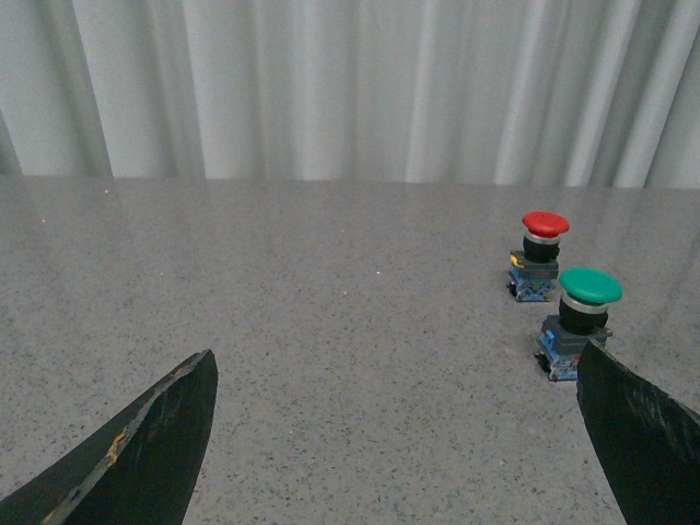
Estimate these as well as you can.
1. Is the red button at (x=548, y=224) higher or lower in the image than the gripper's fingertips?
higher
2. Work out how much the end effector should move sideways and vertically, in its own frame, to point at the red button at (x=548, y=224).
15.8 centimetres right and 8.5 centimetres down
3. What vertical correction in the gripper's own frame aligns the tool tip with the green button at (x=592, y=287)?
8.4 centimetres down
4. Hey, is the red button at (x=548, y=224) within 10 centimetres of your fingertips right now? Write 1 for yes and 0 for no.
0
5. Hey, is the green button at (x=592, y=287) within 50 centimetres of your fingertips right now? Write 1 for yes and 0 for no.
1
